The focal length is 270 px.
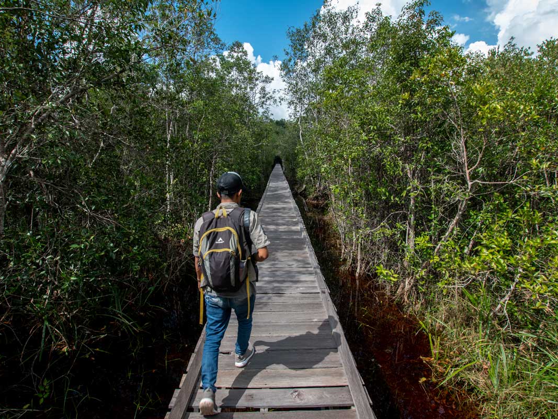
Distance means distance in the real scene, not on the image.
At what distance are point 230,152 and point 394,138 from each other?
7.66 meters

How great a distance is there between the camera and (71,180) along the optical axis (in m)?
3.11

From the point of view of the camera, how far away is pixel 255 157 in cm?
1842

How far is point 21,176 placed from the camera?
261 cm

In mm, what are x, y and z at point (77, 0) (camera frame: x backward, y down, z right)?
(-2984, -2294, -2206)

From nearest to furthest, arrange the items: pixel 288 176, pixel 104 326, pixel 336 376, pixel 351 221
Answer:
pixel 336 376 < pixel 104 326 < pixel 351 221 < pixel 288 176

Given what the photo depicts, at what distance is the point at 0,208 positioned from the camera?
2349mm

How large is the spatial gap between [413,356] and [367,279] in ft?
8.52

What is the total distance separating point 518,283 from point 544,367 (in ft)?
2.88

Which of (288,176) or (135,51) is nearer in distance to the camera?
(135,51)

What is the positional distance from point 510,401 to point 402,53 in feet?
16.8

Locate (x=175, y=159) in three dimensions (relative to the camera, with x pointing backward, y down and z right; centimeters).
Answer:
(-521, -96, -199)

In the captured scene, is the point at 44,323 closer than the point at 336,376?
No

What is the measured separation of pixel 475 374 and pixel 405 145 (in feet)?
11.8

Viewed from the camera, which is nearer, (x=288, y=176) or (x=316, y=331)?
(x=316, y=331)

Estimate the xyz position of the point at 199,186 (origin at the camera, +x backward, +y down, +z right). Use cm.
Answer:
(-804, -69, -236)

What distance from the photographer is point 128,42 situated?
2964mm

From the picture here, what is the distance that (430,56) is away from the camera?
13.7 feet

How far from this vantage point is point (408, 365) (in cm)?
388

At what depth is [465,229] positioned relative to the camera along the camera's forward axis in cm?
463

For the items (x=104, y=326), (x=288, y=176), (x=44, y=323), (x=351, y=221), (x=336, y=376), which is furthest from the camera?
(x=288, y=176)

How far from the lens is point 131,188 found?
3.65m

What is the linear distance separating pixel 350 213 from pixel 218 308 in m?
5.32
